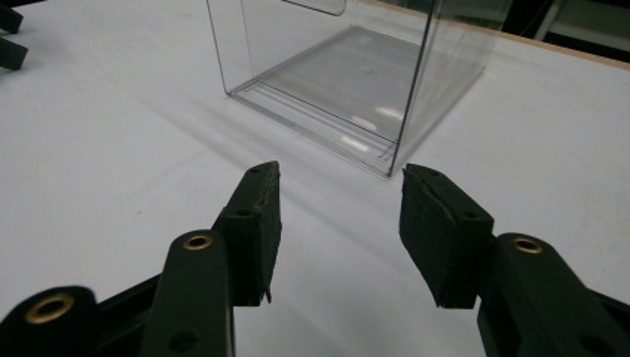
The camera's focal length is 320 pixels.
[request] Depth comparison between the point at 195,110 and the point at 618,219: which is farther?
[reply] The point at 195,110.
[request] Depth comparison between the point at 443,329 and the point at 471,119: which is farther?
[reply] The point at 471,119.
[request] Can you tell how far the point at 146,164 is from the camera? I need it in cm. Roughly is fine. Write numbers in words.
[reply] Twenty-two centimetres.
[request] For this image, determine the depth of the point at 24,145. I need it in cm. Roughly is fine. Write numbers in words.
[reply] Twenty-three centimetres.
[request] What's the camera's distance to the point at 468,34? I need it in cm. Roughly is fine. Write numbers in words.
[reply] Twenty-one centimetres.
